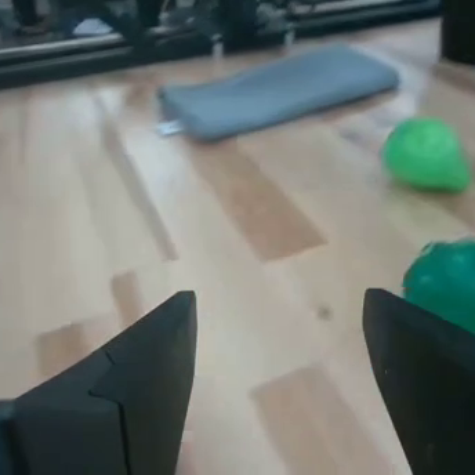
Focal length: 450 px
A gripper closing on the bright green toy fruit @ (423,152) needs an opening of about 0.055 meters.
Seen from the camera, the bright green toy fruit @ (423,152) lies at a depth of 0.304 meters.
